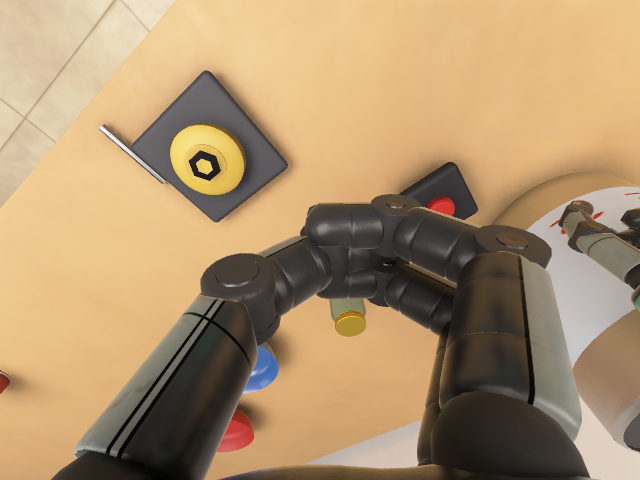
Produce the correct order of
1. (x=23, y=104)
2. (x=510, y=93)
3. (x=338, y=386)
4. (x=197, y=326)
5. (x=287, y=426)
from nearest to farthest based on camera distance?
(x=197, y=326) → (x=510, y=93) → (x=338, y=386) → (x=287, y=426) → (x=23, y=104)

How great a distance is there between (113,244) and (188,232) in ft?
0.394

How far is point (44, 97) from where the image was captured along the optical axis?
1.071 metres

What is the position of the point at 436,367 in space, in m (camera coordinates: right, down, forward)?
(0.031, 0.033, 0.076)

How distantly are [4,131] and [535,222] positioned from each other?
173.7cm

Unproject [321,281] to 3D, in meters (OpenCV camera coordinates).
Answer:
(0.000, 0.013, 0.093)

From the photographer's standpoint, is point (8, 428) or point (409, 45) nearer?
point (409, 45)

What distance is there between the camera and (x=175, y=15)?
30.0cm

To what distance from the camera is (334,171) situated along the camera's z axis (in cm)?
40.3

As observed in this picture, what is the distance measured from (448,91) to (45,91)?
1409 millimetres

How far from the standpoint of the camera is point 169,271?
484 mm

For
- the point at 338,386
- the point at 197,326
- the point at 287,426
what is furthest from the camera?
the point at 287,426

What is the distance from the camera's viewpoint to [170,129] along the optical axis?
342mm

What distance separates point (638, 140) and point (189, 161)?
1.964 feet

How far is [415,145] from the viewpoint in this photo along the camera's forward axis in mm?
389

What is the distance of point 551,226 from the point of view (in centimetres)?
37.6

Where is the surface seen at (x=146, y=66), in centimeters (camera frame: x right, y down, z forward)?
(-19.4, -19.4, 32.4)

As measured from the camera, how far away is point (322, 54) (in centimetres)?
32.6

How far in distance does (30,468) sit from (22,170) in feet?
3.619

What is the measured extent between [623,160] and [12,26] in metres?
1.656

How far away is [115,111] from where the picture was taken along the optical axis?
347 mm

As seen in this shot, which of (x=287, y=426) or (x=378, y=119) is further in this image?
(x=287, y=426)

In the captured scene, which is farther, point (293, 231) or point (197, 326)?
point (293, 231)
